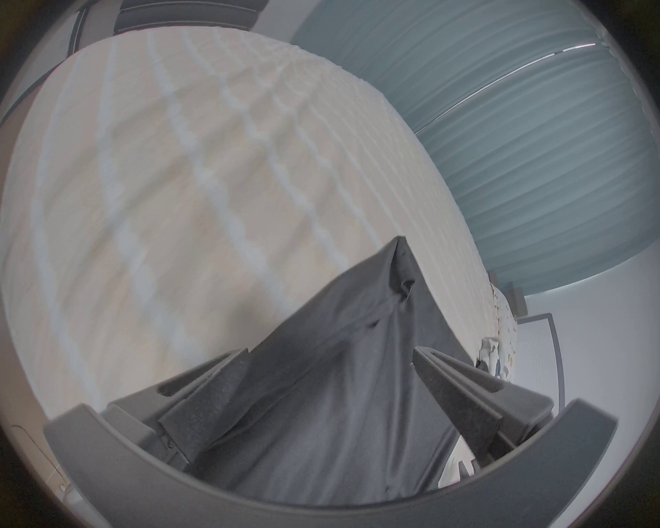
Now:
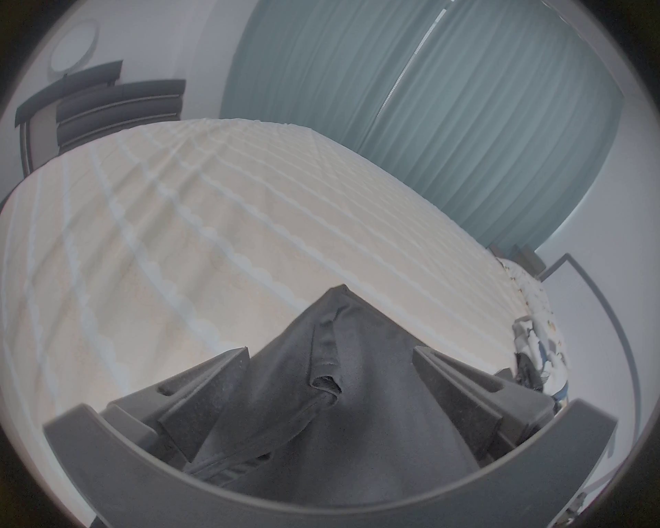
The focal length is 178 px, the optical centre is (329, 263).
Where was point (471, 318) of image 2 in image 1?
[461, 312]
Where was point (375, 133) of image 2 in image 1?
[437, 124]
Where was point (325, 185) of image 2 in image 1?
[395, 159]
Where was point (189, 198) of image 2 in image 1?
[305, 123]
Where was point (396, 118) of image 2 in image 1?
[463, 121]
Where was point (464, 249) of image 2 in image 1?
[471, 262]
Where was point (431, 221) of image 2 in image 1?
[456, 226]
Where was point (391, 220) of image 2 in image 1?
[432, 211]
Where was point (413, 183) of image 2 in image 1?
[451, 185]
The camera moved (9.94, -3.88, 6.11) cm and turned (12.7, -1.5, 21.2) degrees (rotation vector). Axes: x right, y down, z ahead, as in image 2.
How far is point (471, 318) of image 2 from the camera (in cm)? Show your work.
Same point in image 1: (461, 312)
Lens distortion: too large to triangulate
Estimated depth ≈ 29.7 cm
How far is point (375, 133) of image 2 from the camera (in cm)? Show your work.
Same point in image 1: (437, 124)
Lens distortion: too large to triangulate
Estimated depth ≈ 110.4 cm
